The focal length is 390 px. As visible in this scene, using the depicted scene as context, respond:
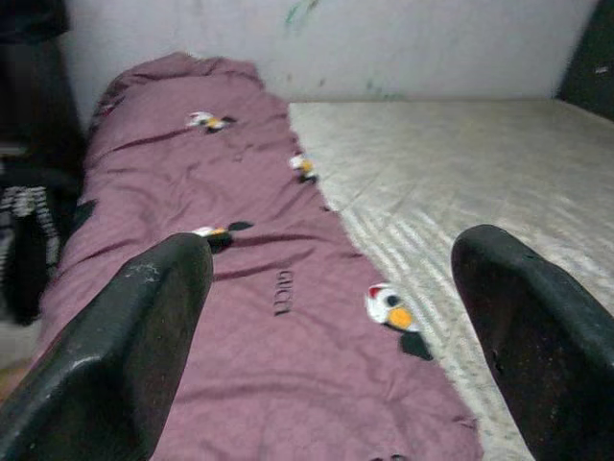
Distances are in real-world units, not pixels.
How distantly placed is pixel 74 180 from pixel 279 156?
488 mm

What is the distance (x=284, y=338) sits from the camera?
499 millimetres

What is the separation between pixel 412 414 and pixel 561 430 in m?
0.395

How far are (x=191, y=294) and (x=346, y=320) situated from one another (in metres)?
0.460

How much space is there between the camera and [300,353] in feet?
1.581

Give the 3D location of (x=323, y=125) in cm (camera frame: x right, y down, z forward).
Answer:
(4.3, -31.3, 117.2)

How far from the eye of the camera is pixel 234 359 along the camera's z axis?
0.468 metres

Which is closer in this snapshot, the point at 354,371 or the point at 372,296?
the point at 354,371

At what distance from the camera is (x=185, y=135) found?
37.35 inches

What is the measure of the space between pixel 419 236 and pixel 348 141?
0.445m

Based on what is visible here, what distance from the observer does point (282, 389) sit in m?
0.440

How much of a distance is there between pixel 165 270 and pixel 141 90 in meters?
1.132

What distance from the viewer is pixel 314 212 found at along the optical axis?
2.367 ft

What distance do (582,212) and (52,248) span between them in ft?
3.989

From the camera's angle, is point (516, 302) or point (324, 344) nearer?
point (516, 302)

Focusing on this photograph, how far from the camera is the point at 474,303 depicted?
3.57 inches

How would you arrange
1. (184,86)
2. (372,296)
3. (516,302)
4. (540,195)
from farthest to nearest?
(184,86) > (540,195) > (372,296) > (516,302)

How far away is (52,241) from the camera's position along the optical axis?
91.8cm

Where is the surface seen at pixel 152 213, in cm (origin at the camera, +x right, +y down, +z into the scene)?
(-28.5, -2.9, 70.8)

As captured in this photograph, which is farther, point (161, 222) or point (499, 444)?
point (161, 222)

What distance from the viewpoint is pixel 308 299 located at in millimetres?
557

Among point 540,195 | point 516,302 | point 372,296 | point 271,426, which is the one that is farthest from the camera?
point 540,195

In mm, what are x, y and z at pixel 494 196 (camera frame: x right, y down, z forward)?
(423, -76, 891)
